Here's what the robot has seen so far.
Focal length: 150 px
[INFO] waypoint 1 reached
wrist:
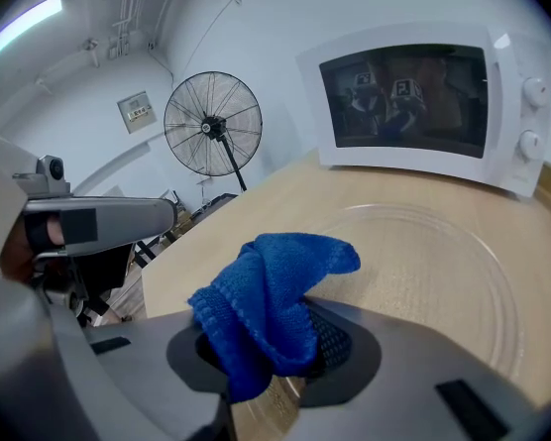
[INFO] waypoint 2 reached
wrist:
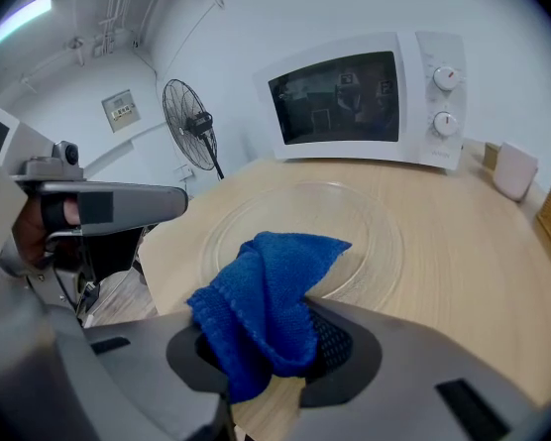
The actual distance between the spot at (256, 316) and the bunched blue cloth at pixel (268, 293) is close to 1.7 centimeters.
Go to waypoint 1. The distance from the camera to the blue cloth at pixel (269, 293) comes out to 8.6 centimeters.
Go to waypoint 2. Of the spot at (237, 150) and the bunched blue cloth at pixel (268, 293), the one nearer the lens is the bunched blue cloth at pixel (268, 293).
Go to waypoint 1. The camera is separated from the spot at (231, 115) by 100.4 centimeters.
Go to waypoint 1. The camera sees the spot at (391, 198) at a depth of 19.0 centimeters.
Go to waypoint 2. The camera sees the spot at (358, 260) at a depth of 13.1 centimeters.
